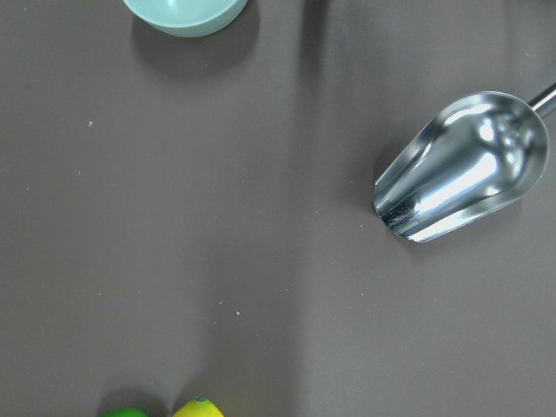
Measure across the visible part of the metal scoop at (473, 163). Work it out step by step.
Real size: about 9.7 cm
Edges: (446, 107), (496, 209)
Size in the image = sqrt((496 - 446)^2 + (209 - 107)^2) = 114 px
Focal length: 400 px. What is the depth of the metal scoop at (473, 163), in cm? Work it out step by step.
Distance = focal length * real size / size in the image = 400 * 9.7 / 114 = 34.0 cm
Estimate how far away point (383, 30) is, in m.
0.39
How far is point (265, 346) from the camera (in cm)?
38.1
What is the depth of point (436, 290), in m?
0.37
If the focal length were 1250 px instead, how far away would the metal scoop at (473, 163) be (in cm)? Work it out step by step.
Distance = focal length * real size / size in the image = 1250 * 9.7 / 114 = 106.4 cm
